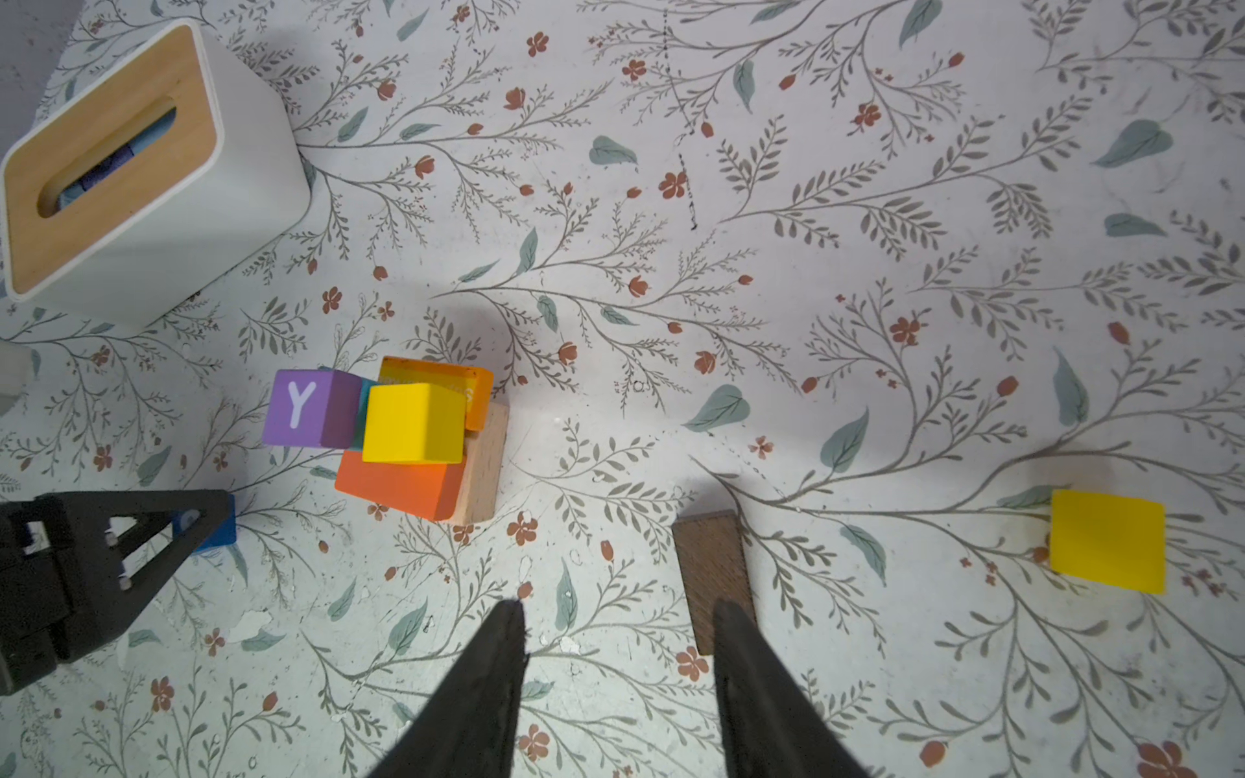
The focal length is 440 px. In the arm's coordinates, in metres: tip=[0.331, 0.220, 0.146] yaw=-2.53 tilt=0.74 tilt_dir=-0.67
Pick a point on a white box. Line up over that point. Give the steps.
White box: at (156, 175)
Spot straight below the gripper: (674, 553)
Error right in the image ~ -0.303 m
Error up in the image ~ 0.200 m
Image right, in the arm's axes = (cos(yaw), sin(yaw)) = (cos(-2.53), sin(-2.53)) = (-0.819, -0.574)
Image up, in the arm's axes = (-sin(yaw), cos(yaw)) = (0.574, -0.819)
Move = error right * image right + error up * image up = -0.303 * (-0.819, -0.574) + 0.200 * (0.574, -0.819) = (0.363, 0.010) m
New position = tip + move = (0.331, 0.220) + (0.363, 0.010) = (0.694, 0.230) m
Length of the move = sqrt(0.363**2 + 0.010**2) = 0.363 m
Lined up to begin with (within 0.02 m)? 0.363 >= 0.02, so no
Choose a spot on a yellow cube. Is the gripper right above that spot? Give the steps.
Yellow cube: at (414, 423)
Spot straight below the gripper: (674, 553)
Error right in the image ~ -0.098 m
Error up in the image ~ 0.052 m
Image right, in the arm's axes = (cos(yaw), sin(yaw)) = (cos(-2.53), sin(-2.53)) = (-0.819, -0.574)
Image up, in the arm's axes = (-sin(yaw), cos(yaw)) = (0.574, -0.819)
Move = error right * image right + error up * image up = -0.098 * (-0.819, -0.574) + 0.052 * (0.574, -0.819) = (0.110, 0.014) m
New position = tip + move = (0.331, 0.220) + (0.110, 0.014) = (0.441, 0.234) m
Length of the move = sqrt(0.110**2 + 0.014**2) = 0.111 m
Lined up (within 0.02 m)? 0.111 >= 0.02, so no
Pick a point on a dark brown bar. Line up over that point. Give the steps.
Dark brown bar: at (713, 572)
Spot straight below the gripper: (674, 553)
Error right in the image ~ 0.016 m
Error up in the image ~ -0.008 m
Image right, in the arm's axes = (cos(yaw), sin(yaw)) = (cos(-2.53), sin(-2.53)) = (-0.819, -0.574)
Image up, in the arm's axes = (-sin(yaw), cos(yaw)) = (0.574, -0.819)
Move = error right * image right + error up * image up = 0.016 * (-0.819, -0.574) + (-0.008) * (0.574, -0.819) = (-0.018, -0.003) m
New position = tip + move = (0.331, 0.220) + (-0.018, -0.003) = (0.313, 0.217) m
Length of the move = sqrt((-0.018)**2 + (-0.003)**2) = 0.018 m
Lined up to begin with (within 0.02 m)? 0.018 < 0.02, so yes
